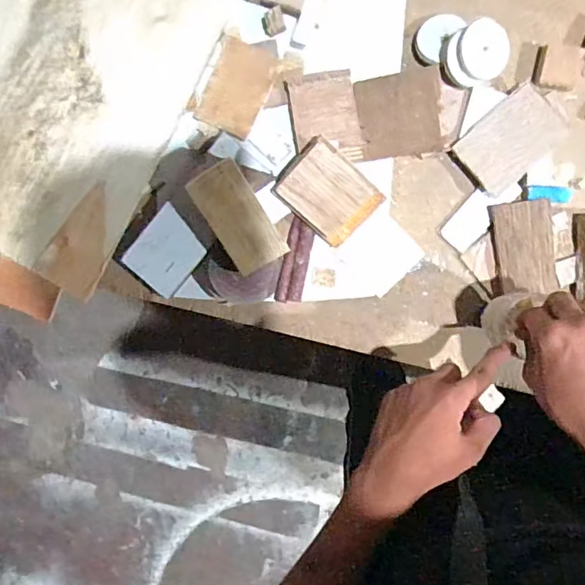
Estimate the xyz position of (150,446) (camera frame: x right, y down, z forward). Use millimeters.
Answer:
(-405, 437, 1388)

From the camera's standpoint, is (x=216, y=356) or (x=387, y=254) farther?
(x=216, y=356)

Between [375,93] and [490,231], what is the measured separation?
0.642 ft

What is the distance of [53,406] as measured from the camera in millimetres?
1385

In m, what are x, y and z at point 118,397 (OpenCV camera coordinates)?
(-0.494, 0.299, 1.385)

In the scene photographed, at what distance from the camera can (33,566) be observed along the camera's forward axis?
1463mm

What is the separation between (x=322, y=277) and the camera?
553 millimetres

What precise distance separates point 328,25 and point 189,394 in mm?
1079

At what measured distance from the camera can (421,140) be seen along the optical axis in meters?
0.525

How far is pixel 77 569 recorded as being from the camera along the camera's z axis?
1.448 meters

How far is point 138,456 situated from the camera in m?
1.391

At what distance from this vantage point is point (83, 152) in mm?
515

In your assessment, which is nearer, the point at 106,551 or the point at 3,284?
the point at 3,284

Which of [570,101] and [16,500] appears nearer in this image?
[570,101]

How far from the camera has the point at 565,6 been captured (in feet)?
1.683

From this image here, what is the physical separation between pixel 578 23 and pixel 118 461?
4.675 feet

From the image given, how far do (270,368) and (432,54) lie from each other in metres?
0.987

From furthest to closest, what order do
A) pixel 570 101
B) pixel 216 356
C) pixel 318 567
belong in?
1. pixel 216 356
2. pixel 570 101
3. pixel 318 567

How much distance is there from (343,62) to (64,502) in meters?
1.466

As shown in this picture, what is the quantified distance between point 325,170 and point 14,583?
1634 millimetres

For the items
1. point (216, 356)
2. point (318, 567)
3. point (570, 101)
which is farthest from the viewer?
point (216, 356)

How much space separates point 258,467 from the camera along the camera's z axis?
136.4cm

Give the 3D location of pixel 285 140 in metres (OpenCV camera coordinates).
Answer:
(-0.008, -0.169, 0.544)
